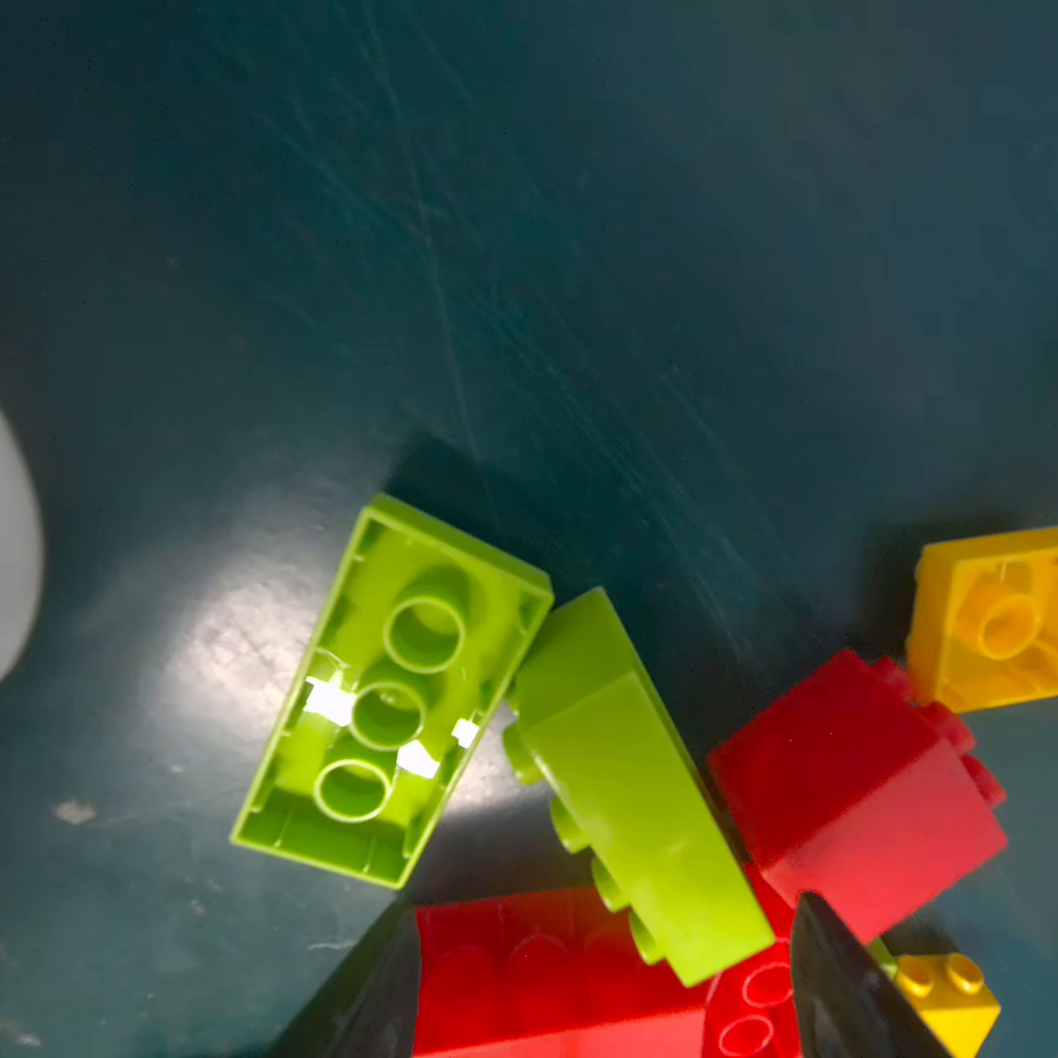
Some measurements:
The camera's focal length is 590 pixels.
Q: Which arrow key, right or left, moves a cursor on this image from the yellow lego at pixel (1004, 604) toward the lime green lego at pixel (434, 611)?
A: Left
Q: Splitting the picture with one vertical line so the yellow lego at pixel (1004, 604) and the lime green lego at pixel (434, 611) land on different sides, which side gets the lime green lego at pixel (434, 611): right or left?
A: Left
